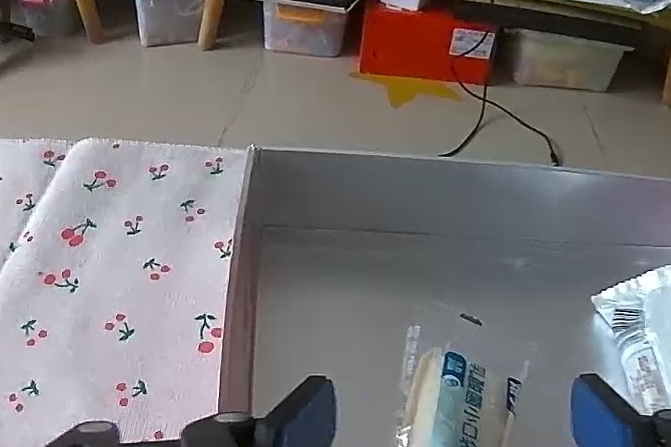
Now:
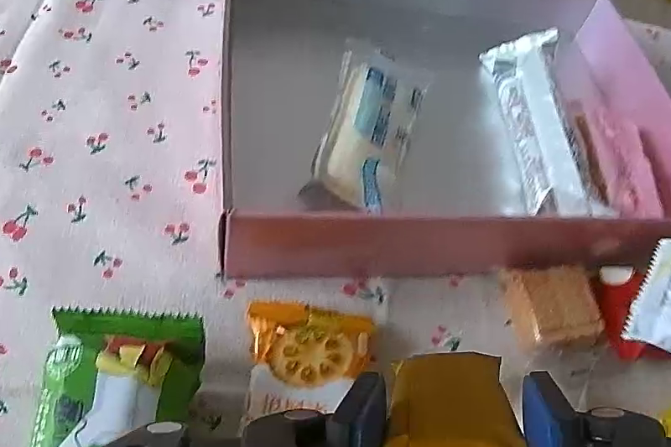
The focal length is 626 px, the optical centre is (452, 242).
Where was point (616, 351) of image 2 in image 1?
out of view
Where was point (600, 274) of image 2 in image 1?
out of view
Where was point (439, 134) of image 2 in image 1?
[544, 433]
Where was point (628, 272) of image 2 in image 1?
out of view
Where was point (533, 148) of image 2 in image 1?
out of view
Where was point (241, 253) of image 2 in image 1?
out of view
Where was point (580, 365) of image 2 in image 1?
out of view
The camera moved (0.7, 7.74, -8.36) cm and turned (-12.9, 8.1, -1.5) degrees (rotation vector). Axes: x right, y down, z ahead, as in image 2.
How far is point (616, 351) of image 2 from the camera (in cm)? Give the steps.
Same point in image 1: out of view, so can't triangulate
Estimated depth ≈ 27.5 cm
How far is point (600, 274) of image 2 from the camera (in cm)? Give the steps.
Same point in image 1: out of view, so can't triangulate
Estimated depth ≈ 29.7 cm
